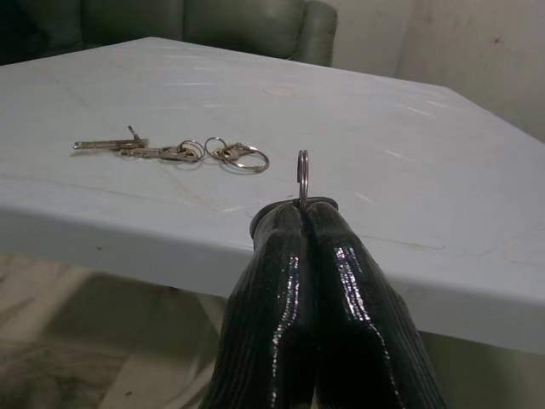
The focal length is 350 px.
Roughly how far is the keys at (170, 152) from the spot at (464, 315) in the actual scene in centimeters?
Approx. 22.9 centimeters

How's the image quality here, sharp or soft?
Somewhat soft and grainy

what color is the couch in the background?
The couch is a dark grayish green.

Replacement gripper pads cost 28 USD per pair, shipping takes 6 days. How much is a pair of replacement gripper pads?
A pair of replacement gripper pads costs 28 USD.

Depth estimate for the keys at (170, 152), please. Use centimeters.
Approx. 27.1 centimeters

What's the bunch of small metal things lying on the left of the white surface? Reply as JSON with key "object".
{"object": "keys"}

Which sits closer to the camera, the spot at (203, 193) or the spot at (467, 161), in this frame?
The spot at (203, 193)

